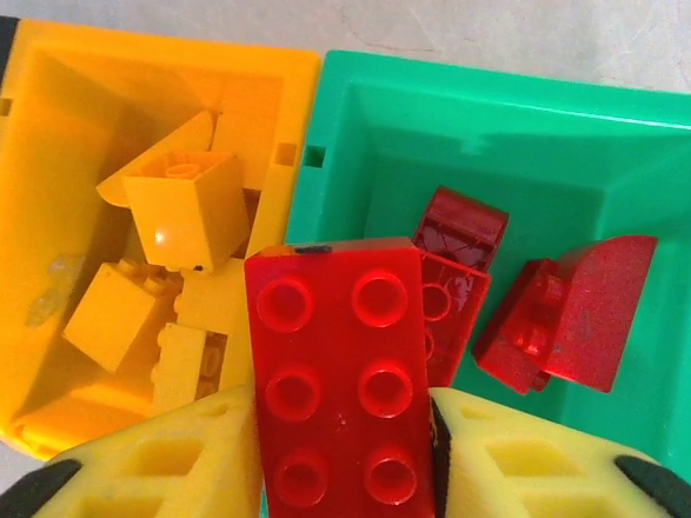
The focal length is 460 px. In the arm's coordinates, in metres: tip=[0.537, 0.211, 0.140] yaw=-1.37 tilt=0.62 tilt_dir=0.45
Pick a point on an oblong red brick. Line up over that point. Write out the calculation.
Oblong red brick: pixel (340, 387)
Spot straight below the gripper: (345, 411)
Gap right in the picture ≈ 0.002 m
Gap up in the picture ≈ 0.008 m
Picture right, in the arm's axes = (cos(yaw), sin(yaw)) = (cos(-1.37), sin(-1.37)) = (0.199, -0.980)
Picture up, in the arm's axes = (-sin(yaw), cos(yaw)) = (0.980, 0.199)
Move = gap right * picture right + gap up * picture up = 0.002 * (0.199, -0.980) + 0.008 * (0.980, 0.199) = (0.008, 0.000) m
New position = tip + move = (0.537, 0.211) + (0.008, 0.000) = (0.545, 0.211) m
Length of the move = sqrt(0.008^2 + 0.000^2) = 0.008 m
Lined up to begin with (within 0.02 m)? 0.008 < 0.02, so yes
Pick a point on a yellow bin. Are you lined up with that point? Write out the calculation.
Yellow bin: pixel (61, 105)
Spot straight below the gripper: (345, 411)
Gap right in the picture ≈ -0.125 m
Gap up in the picture ≈ 0.102 m
Picture right, in the arm's axes = (cos(yaw), sin(yaw)) = (cos(-1.37), sin(-1.37)) = (0.199, -0.980)
Picture up, in the arm's axes = (-sin(yaw), cos(yaw)) = (0.980, 0.199)
Move = gap right * picture right + gap up * picture up = -0.125 * (0.199, -0.980) + 0.102 * (0.980, 0.199) = (0.075, 0.143) m
New position = tip + move = (0.537, 0.211) + (0.075, 0.143) = (0.612, 0.354) m
Length of the move = sqrt(0.075^2 + 0.143^2) = 0.161 m
Lined up (within 0.02 m)? 0.161 >= 0.02, so no
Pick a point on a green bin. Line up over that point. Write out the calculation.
Green bin: pixel (626, 165)
Spot straight below the gripper: (345, 411)
Gap right in the picture ≈ 0.085 m
Gap up in the picture ≈ 0.066 m
Picture right, in the arm's axes = (cos(yaw), sin(yaw)) = (cos(-1.37), sin(-1.37)) = (0.199, -0.980)
Picture up, in the arm's axes = (-sin(yaw), cos(yaw)) = (0.980, 0.199)
Move = gap right * picture right + gap up * picture up = 0.085 * (0.199, -0.980) + 0.066 * (0.980, 0.199) = (0.082, -0.070) m
New position = tip + move = (0.537, 0.211) + (0.082, -0.070) = (0.619, 0.141) m
Length of the move = sqrt(0.082^2 + (-0.070)^2) = 0.108 m
Lined up to begin with (within 0.02 m)? 0.108 >= 0.02, so no
